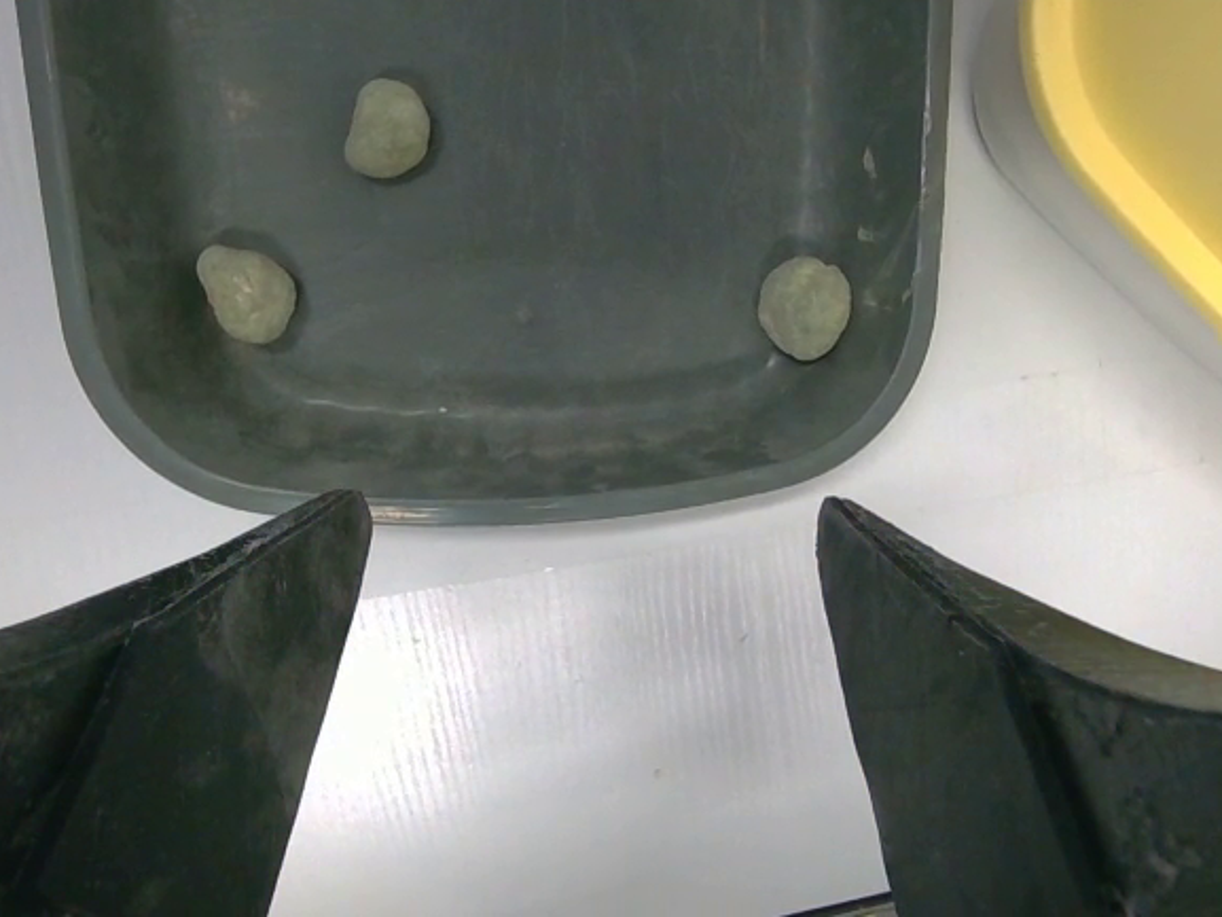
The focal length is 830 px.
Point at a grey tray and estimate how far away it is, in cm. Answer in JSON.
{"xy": [683, 96], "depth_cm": 30.3}
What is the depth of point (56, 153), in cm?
22.1
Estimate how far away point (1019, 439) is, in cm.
34.1
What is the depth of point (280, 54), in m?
0.28
